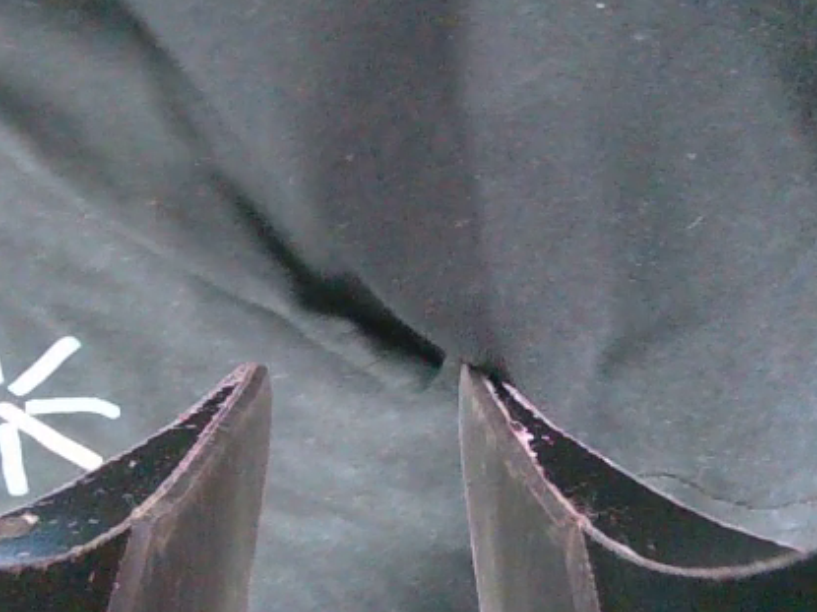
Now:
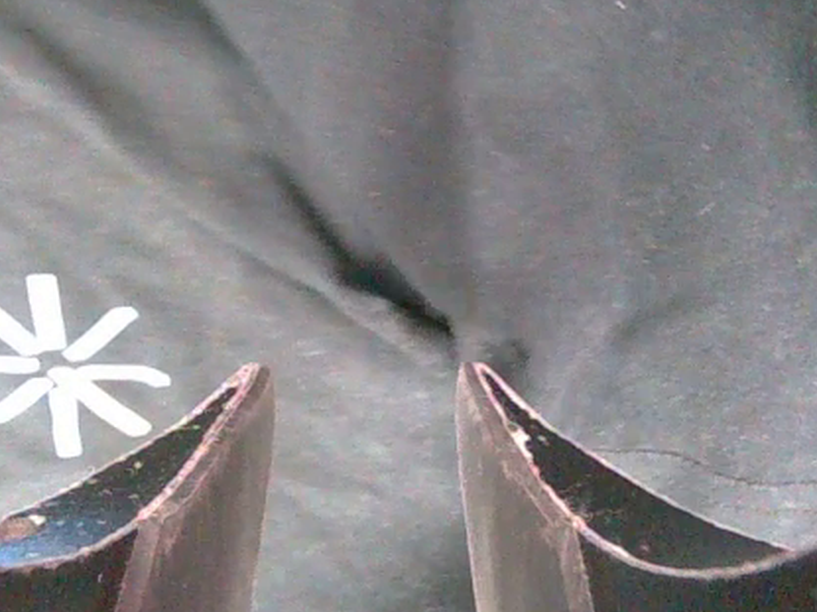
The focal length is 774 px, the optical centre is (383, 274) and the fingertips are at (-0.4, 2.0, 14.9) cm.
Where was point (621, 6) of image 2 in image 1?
[601, 8]
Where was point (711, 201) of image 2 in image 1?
[701, 214]
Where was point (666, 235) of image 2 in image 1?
[653, 251]
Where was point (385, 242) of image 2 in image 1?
[350, 259]
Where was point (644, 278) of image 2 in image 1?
[632, 298]
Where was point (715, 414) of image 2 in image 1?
[712, 436]
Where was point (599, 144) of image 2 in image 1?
[581, 155]
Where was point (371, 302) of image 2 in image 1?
[333, 323]
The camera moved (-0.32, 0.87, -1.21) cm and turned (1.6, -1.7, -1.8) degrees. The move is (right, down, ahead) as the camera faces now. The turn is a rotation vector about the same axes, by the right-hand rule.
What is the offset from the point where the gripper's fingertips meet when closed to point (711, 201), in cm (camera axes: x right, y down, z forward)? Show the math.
In image 1: (701, 214)
Lens distortion: small
Without the rotation = (701, 214) rotated by (-1.6, 1.7, 1.8) degrees = (729, 246)
Parallax in y = 246 - 201 = 45 px
Pixels from centre = 246 - 274 = -28 px
Depth = (focal length * move down - pixels from centre * move ahead) / parallax = (774 * 0.87 - (-28) * (-1.21)) / 45 = (673.38 - 33.88) / 45 = 639.5 / 45 = 14.2 cm
Right of the camera = (x - centre x) * depth / focal length = (711 - 383) * 14.2 / 774 = 6.0 cm
Down from the camera = (y - centre y) * depth / focal length = (201 - 274) * 14.2 / 774 = -1.3 cm
Offset = (right, down, depth) - fingertips = (6.0, -1.3, 14.2) - (-0.4, 2.0, 14.9) = (6.4, -3.3, -0.7) cm
Would closing now pinch that exact spot? no
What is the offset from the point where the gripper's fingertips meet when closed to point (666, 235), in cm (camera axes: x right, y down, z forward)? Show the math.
In image 1: (653, 251)
Lens distortion: small
Without the rotation = (653, 251) rotated by (-1.6, 1.7, 1.8) degrees = (679, 281)
Parallax in y = 281 - 235 = 46 px
Pixels from centre = 281 - 274 = 7 px
Depth = (focal length * move down - pixels from centre * move ahead) / parallax = (774 * 0.87 - 7 * (-1.21)) / 46 = (673.38 - (-8.47)) / 46 = 681.85 / 46 = 14.8 cm
Right of the camera = (x - centre x) * depth / focal length = (666 - 383) * 14.8 / 774 = 5.4 cm
Down from the camera = (y - centre y) * depth / focal length = (235 - 274) * 14.8 / 774 = -0.7 cm
Offset = (right, down, depth) - fingertips = (5.4, -0.7, 14.8) - (-0.4, 2.0, 14.9) = (5.8, -2.7, -0.1) cm
Would closing now pinch that exact spot? no
